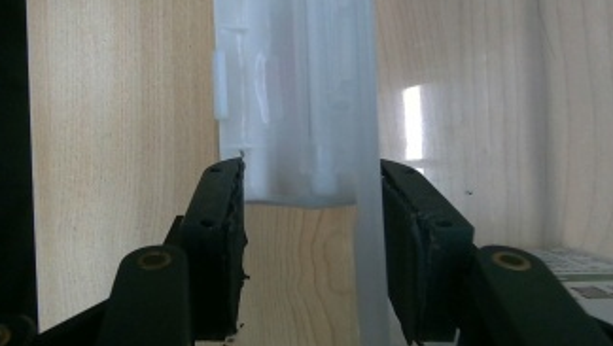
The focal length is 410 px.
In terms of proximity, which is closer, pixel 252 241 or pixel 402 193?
pixel 402 193

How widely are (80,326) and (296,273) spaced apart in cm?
11.0

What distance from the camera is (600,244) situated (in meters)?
0.164

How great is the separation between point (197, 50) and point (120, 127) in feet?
0.153

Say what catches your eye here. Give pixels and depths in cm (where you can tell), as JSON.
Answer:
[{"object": "labelled carton", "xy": [600, 284], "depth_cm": 8.7}, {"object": "white latch", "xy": [290, 82]}]

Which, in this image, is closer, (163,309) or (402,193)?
(163,309)

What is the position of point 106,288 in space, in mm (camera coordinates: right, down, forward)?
(-85, 49, 168)

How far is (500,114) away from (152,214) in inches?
5.72

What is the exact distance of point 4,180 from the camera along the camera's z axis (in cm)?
19.7

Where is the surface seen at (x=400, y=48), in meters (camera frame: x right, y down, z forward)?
(0.037, -0.050, 0.165)

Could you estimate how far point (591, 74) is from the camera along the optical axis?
164 mm

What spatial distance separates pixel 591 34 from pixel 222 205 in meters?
0.161

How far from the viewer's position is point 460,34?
16.5cm

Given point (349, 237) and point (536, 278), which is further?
point (349, 237)

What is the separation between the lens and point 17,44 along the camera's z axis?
203 mm

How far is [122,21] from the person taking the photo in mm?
168

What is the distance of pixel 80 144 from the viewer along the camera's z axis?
6.63 inches

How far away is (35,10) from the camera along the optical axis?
6.63 inches
